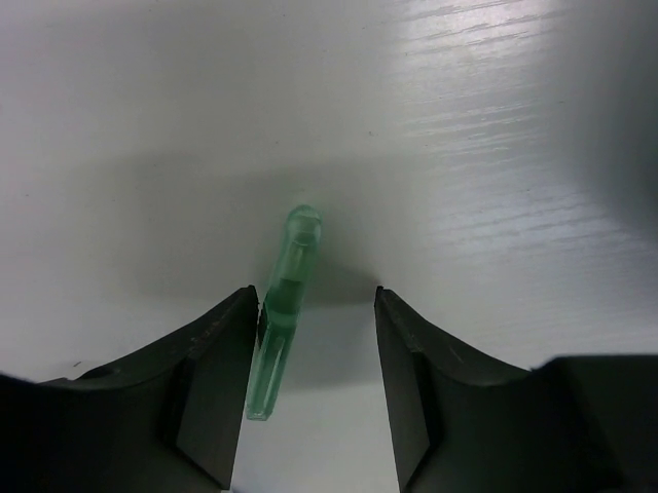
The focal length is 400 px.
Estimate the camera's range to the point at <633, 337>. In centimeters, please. 15.5 centimeters
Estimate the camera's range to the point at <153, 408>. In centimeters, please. 6.6 centimeters
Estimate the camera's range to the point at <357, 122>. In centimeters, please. 12.7 centimeters
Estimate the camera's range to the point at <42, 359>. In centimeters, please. 17.7 centimeters
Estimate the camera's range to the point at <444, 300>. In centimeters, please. 15.3 centimeters
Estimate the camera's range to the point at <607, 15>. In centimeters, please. 11.1 centimeters
